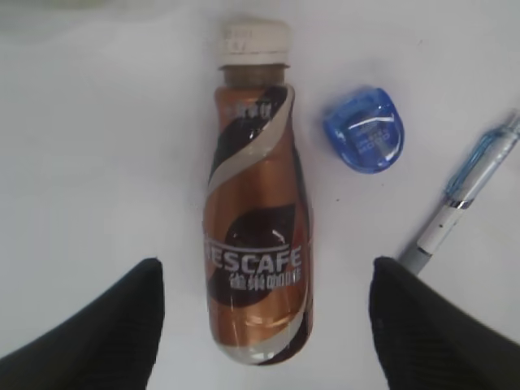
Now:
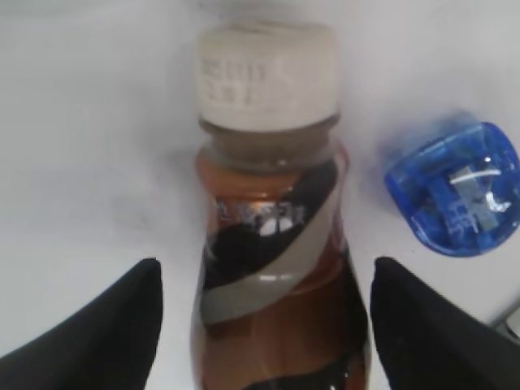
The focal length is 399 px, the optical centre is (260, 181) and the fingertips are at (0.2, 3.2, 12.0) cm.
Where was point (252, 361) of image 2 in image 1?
[242, 200]
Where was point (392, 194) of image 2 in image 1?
[326, 132]
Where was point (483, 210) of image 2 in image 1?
[378, 137]
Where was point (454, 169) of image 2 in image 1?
[362, 114]
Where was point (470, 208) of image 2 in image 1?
[370, 135]
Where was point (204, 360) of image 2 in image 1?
[216, 205]
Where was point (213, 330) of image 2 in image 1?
[222, 185]
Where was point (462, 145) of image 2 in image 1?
[366, 99]
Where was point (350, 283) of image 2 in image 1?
[298, 167]
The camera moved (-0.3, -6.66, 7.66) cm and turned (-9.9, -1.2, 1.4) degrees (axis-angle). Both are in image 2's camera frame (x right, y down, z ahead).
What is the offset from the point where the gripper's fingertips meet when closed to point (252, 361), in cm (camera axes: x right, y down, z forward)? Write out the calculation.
Match in image 1: (242, 200)
Lens distortion: small
Corrected for the turn = (242, 200) rotated by (9.9, 1.2, -1.4) degrees = (250, 131)
Parallax in y = 131 - 361 = -230 px
Pixels from centre = 131 - 181 = -50 px
Depth = (focal length * move down - pixels from centre * move ahead) / parallax = (399 * (-6.66) - (-50) * 7.66) / (-230) = (-2657.34 - (-383)) / (-230) = -2274.34 / (-230) = 9.9 cm
Right of the camera = (x - centre x) * depth / focal length = (252 - 260) * 9.9 / 399 = -0.2 cm
Down from the camera = (y - centre y) * depth / focal length = (361 - 181) * 9.9 / 399 = 4.5 cm
From the fingertips = (right, down, depth) - fingertips = (-0.2, 4.5, 9.9) - (0.2, 3.2, 12.0) = (-0.4, 1.3, -2.1) cm
Would closing now pinch that exact spot? yes
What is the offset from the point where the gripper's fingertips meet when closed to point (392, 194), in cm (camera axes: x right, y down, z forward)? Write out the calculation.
Match in image 1: (326, 132)
Lens distortion: small
Corrected for the turn = (326, 132) rotated by (9.9, 1.2, -1.4) degrees = (335, 58)
Parallax in y = 58 - 194 = -136 px
Pixels from centre = 58 - 181 = -123 px
Depth = (focal length * move down - pixels from centre * move ahead) / parallax = (399 * (-6.66) - (-123) * 7.66) / (-136) = (-2657.34 - (-942.18)) / (-136) = -1715.16 / (-136) = 12.6 cm
Right of the camera = (x - centre x) * depth / focal length = (392 - 260) * 12.6 / 399 = 4.2 cm
Down from the camera = (y - centre y) * depth / focal length = (194 - 181) * 12.6 / 399 = 0.4 cm
From the fingertips = (right, down, depth) - fingertips = (4.2, 0.4, 12.6) - (0.2, 3.2, 12.0) = (4.0, -2.8, 0.6) cm
Would closing now pinch that exact spot? no
